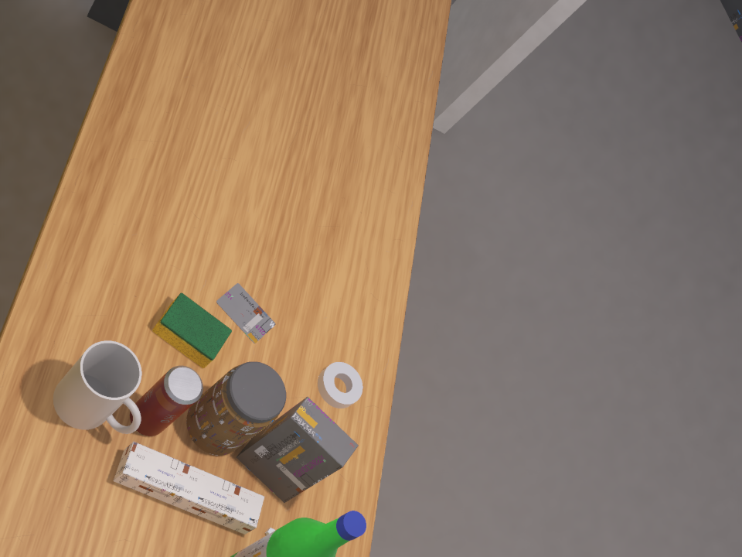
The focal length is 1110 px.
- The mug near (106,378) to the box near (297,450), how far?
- 27 centimetres.
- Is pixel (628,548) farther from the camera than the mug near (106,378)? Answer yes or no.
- Yes.
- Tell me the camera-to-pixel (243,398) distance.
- 143 centimetres.
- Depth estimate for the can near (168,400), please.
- 140 centimetres.
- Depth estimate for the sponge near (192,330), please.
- 156 centimetres.
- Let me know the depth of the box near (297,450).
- 146 centimetres.
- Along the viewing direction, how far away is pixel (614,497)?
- 296 centimetres.
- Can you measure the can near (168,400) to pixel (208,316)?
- 21 centimetres.
